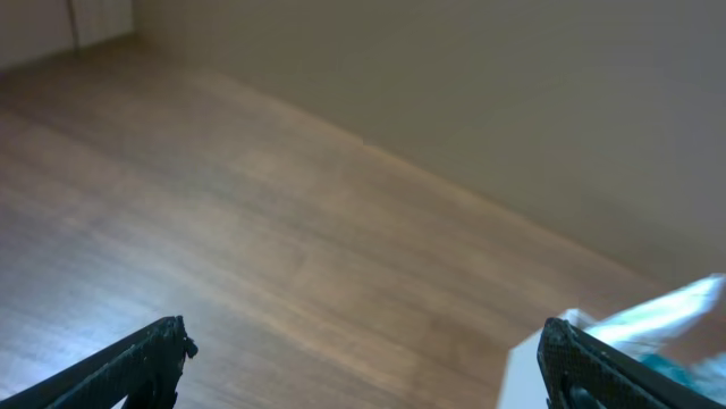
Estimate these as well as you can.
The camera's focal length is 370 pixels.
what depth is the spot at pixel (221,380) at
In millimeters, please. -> 312 mm
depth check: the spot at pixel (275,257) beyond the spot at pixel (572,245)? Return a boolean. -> False
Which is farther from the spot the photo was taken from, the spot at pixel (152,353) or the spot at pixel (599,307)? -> The spot at pixel (599,307)
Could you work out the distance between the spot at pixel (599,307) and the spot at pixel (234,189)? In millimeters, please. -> 551 mm
